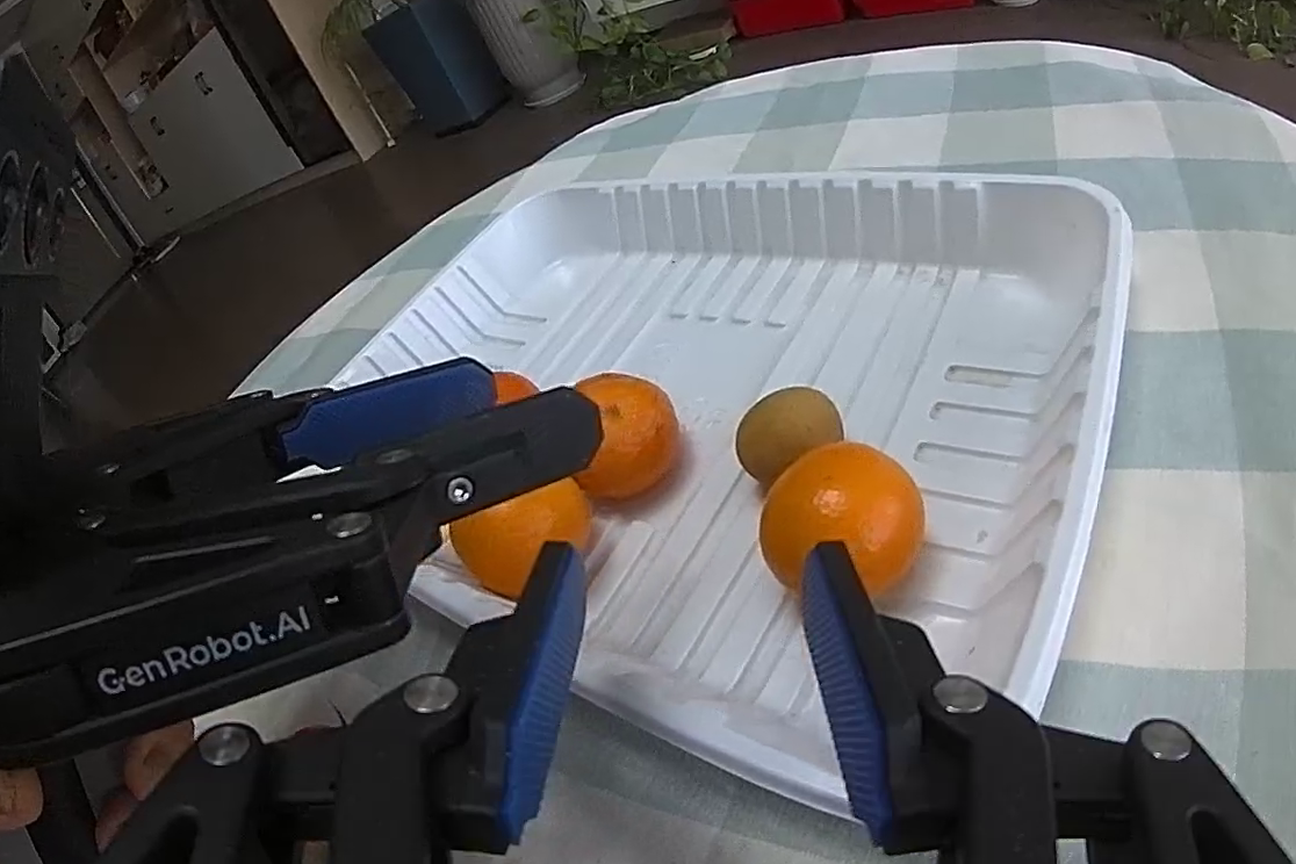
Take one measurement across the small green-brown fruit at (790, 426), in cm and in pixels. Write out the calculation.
Actual size ≈ 2.9 cm
Opposite edges: (739, 462), (829, 399)
Size in pixels = √((829 − 739)² + (462 − 399)²) = 110 px
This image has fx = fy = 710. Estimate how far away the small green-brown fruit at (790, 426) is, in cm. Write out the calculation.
Depth = focal length × actual size / size in pixels = 710 × 2.9 / 110 = 18.7 cm
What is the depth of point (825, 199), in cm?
25.8
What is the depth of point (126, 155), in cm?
358.0
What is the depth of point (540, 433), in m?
0.142
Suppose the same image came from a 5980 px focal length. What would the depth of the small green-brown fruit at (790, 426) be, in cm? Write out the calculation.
Depth = focal length × actual size / size in pixels = 5980 × 2.9 / 110 = 157.7 cm
